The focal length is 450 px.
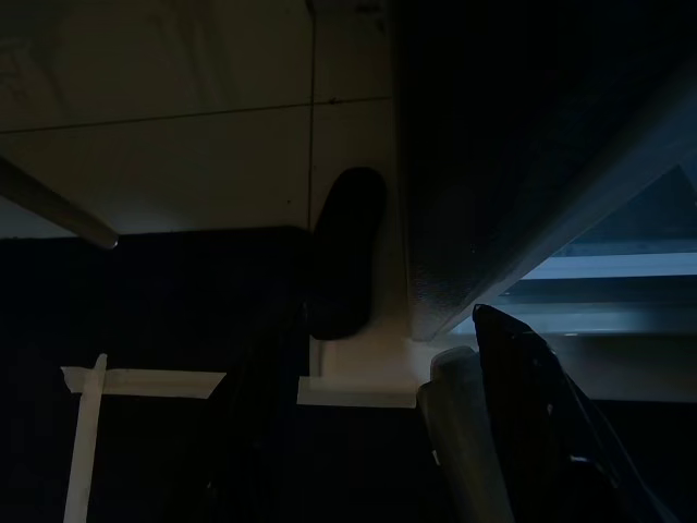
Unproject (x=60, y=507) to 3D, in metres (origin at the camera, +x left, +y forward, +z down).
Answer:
(0.366, 0.543, 0.312)

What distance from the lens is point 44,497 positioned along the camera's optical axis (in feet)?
1.799

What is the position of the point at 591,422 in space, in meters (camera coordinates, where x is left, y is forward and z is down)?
(-0.039, 0.071, 0.027)

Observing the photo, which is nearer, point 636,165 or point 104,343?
point 636,165

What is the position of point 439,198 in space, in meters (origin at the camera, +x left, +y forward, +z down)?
(-0.018, 0.091, -0.012)

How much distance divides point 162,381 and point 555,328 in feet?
1.549

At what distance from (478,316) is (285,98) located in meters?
0.587

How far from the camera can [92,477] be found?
54.5 centimetres

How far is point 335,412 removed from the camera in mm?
522

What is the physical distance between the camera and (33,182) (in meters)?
0.492

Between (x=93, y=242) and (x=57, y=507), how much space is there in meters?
0.338

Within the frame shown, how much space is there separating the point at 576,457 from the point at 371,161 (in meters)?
0.550

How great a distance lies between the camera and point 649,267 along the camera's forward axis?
0.774 feet

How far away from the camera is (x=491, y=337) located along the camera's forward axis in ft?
0.334

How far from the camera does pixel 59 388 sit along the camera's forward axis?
22.73 inches

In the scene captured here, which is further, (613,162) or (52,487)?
(52,487)

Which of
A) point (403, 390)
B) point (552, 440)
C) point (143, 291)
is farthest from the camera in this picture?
point (143, 291)

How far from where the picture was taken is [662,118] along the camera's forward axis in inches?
2.38

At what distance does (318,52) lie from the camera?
64.0 cm

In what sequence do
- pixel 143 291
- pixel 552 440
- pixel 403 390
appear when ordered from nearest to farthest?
pixel 552 440 < pixel 403 390 < pixel 143 291

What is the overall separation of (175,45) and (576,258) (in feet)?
2.246

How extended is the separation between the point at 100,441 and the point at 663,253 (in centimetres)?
63.0

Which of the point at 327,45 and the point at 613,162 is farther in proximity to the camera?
the point at 327,45
